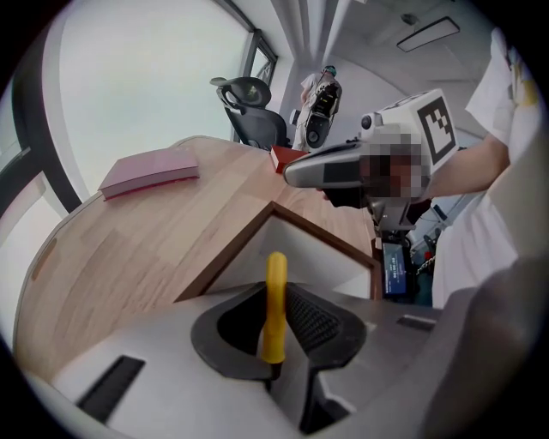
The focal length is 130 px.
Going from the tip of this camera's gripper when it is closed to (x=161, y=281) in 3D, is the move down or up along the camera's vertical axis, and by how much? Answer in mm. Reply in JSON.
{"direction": "down", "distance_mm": 25}

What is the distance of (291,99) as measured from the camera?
79.77 inches

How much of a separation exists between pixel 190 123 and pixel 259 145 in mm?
619

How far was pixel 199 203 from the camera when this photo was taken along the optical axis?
0.737 ft

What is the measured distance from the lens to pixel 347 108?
179.2 centimetres

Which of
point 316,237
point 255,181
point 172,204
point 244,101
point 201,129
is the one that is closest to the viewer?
point 316,237

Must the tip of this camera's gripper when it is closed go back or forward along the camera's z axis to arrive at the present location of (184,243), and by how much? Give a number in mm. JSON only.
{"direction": "forward", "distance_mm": 57}

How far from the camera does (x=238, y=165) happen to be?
0.35 metres

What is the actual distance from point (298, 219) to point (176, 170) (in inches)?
11.13

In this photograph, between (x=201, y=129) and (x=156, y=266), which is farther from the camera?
(x=201, y=129)

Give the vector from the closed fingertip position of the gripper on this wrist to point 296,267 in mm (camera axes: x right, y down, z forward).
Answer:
(22, 9, 52)

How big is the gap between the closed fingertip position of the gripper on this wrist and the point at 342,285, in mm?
83

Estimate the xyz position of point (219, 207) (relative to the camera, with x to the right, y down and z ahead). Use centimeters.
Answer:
(-10.1, -2.2, 23.0)

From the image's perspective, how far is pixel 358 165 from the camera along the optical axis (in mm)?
97

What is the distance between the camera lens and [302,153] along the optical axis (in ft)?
1.55

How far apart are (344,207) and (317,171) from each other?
277 millimetres

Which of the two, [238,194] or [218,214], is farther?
[238,194]

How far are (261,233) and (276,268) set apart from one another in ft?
0.12

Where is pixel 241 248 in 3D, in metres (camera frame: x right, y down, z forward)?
(-0.023, 0.021, 0.091)

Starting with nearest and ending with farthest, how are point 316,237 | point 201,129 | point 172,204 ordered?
point 316,237
point 172,204
point 201,129

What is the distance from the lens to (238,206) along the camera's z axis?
0.24m

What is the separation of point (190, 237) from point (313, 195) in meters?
0.31

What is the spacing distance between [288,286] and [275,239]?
0.06 meters

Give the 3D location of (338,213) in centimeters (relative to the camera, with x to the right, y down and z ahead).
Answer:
(16.9, -1.7, 31.7)

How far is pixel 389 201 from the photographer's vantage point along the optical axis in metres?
0.11

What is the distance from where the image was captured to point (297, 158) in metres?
0.42

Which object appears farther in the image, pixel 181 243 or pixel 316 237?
pixel 181 243
